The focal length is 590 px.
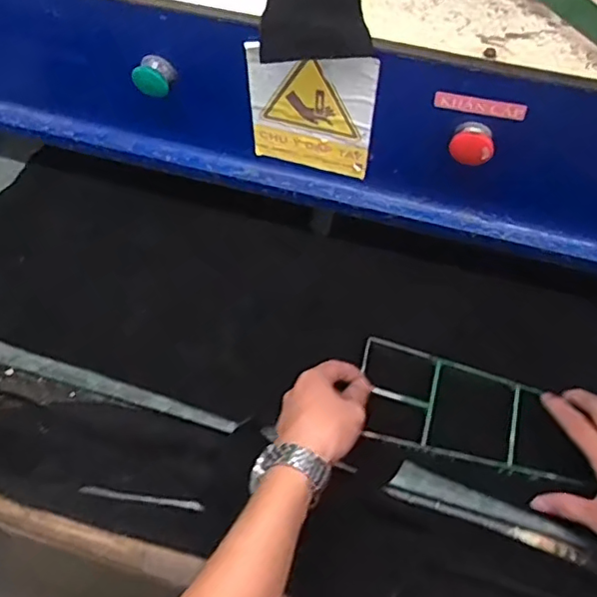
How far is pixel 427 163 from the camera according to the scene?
588mm

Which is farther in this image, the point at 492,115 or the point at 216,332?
the point at 216,332

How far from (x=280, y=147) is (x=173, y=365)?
270 millimetres

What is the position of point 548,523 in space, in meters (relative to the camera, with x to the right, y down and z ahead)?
(0.244, 0.215, 0.601)

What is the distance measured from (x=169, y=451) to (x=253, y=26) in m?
0.446

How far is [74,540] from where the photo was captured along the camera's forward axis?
61.8 cm

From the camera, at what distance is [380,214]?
0.649 meters

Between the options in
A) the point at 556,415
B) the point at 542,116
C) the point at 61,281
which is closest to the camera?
the point at 542,116

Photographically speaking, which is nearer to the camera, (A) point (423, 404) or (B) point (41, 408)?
(A) point (423, 404)

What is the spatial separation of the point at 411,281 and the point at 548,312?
0.179m

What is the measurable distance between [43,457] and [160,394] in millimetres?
133

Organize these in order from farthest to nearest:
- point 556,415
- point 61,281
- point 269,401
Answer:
point 61,281 > point 269,401 > point 556,415

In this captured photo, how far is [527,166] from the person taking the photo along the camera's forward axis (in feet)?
1.816

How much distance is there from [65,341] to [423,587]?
45.5 cm

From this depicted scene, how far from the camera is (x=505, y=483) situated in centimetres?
61.2

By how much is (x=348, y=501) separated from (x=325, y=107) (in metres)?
0.391

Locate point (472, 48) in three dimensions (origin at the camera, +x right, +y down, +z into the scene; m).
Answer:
(0.156, -0.223, 0.496)

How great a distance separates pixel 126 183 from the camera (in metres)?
0.779

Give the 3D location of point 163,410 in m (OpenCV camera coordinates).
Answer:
(-0.146, 0.119, 0.675)

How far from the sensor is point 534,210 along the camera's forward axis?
0.598 m

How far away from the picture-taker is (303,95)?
1.822ft

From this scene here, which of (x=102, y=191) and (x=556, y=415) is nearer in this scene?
(x=556, y=415)

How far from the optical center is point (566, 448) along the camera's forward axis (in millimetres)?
587
